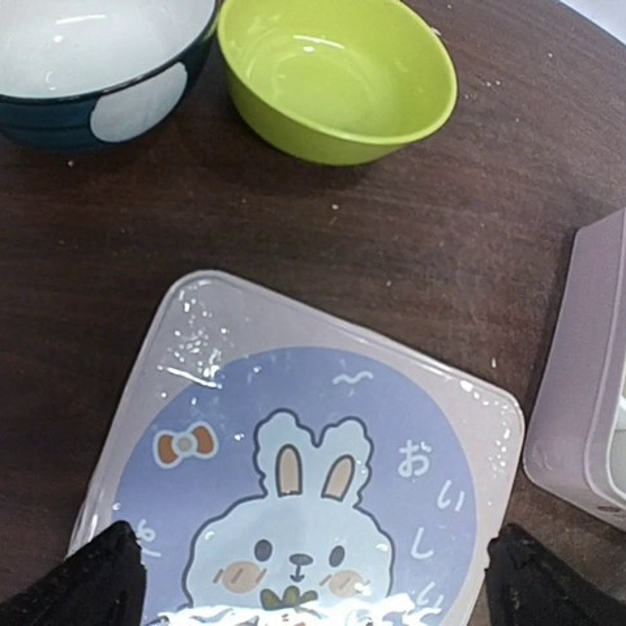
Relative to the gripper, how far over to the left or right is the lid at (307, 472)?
Left 4 mm
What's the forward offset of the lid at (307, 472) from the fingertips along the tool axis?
69 mm
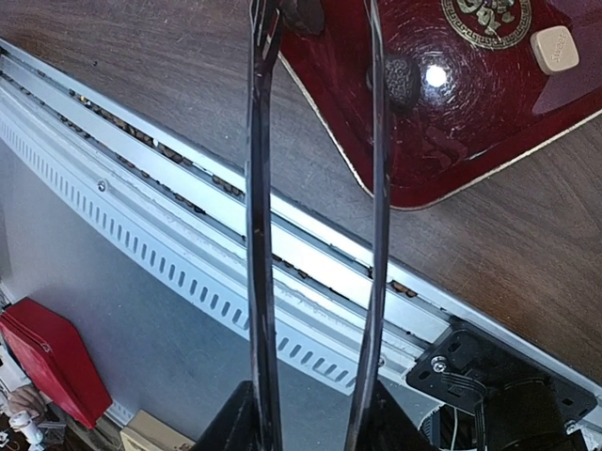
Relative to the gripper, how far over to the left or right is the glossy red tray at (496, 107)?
Right 105 mm
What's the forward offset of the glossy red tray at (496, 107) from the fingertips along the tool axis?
101 mm
